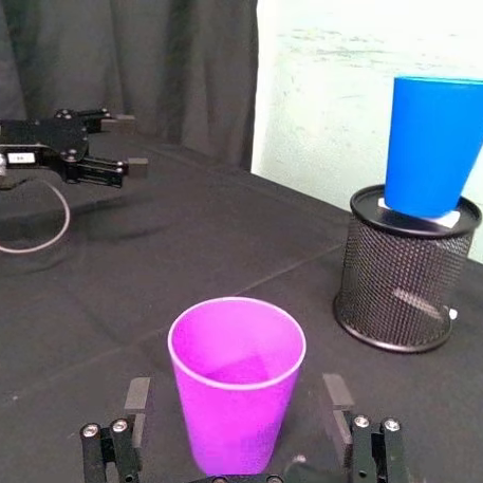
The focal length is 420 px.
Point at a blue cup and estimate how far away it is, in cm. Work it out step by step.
Position in the image: (442, 115)
Edge pixels: (439, 215), (452, 79)
Size in the image = √((452 - 439)² + (215 - 79)²) = 137 px
Actual size ≈ 8.2 cm
Depth = focal length × actual size / size in the image = 420 × 8.2 / 137 = 25.1 cm
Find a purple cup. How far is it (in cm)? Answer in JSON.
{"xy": [238, 349], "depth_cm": 23.3}
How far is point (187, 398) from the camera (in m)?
0.191
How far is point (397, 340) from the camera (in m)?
0.300
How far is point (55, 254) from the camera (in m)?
0.428
